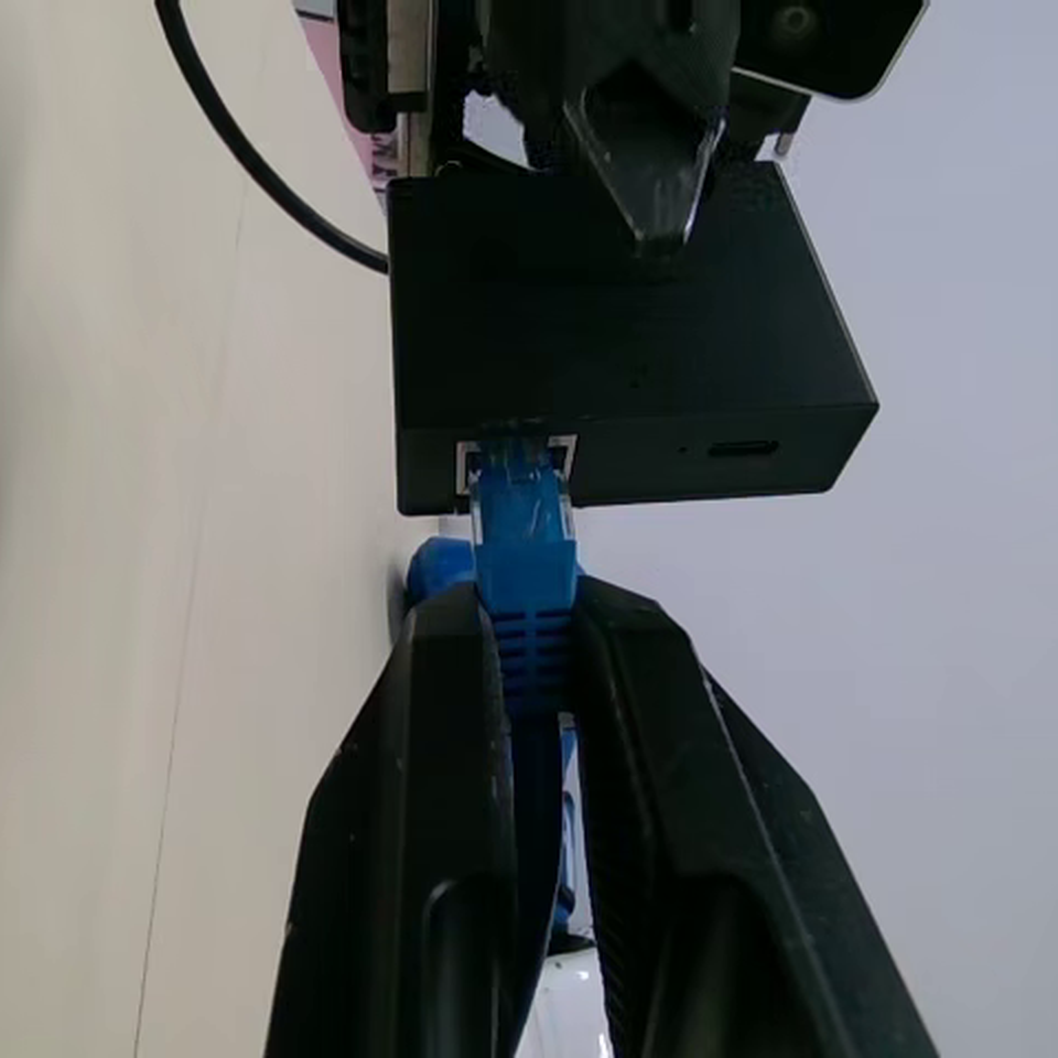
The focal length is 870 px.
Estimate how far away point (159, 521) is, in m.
0.315
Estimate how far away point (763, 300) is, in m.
0.108
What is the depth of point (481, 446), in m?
0.104
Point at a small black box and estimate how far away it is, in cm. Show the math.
Position in the image: (704, 375)
Edges: (396, 346), (845, 329)
Apparent span = sqrt((845 - 396)^2 + (346 - 329)^2) = 449 px
Actual span ≈ 5.6 cm
Distance = focal length * actual span / apparent span = 870 * 5.6 / 449 = 10.9 cm
